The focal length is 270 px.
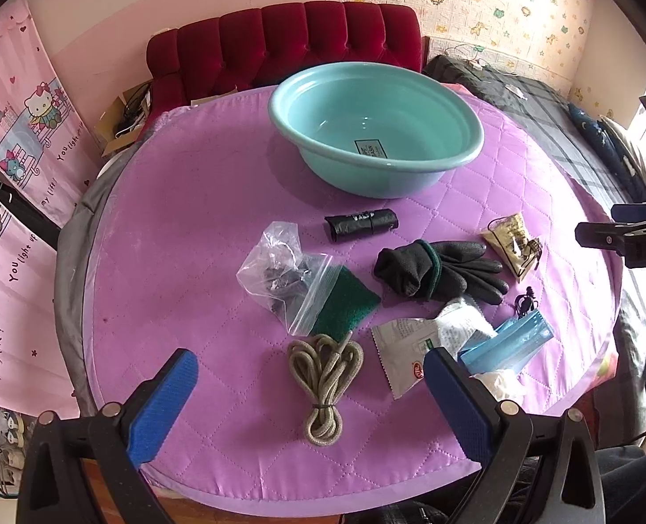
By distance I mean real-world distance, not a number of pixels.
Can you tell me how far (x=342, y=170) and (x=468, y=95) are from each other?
0.478 metres

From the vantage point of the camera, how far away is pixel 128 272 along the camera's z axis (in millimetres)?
280

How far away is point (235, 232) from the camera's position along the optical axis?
31.0cm

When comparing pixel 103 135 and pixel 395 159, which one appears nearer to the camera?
pixel 395 159

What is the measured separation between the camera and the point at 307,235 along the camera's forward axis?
308 mm

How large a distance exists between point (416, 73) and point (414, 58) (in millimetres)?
978

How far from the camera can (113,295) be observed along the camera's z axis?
265 mm

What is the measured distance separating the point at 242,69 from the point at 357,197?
1.013 metres

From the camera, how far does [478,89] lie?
0.917m

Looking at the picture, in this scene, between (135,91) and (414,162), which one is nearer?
(414,162)

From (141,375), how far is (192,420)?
77 mm

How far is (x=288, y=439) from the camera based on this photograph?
8.13 inches

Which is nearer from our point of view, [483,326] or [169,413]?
[169,413]

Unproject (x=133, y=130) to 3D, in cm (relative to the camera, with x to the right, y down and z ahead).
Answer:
(-80.8, -58.6, 86.4)

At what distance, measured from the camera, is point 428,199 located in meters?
0.333

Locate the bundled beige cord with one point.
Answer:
(326, 382)

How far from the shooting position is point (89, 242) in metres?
0.295

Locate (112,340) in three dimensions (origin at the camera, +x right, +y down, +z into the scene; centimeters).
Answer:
(-24.6, 9.0, 23.9)
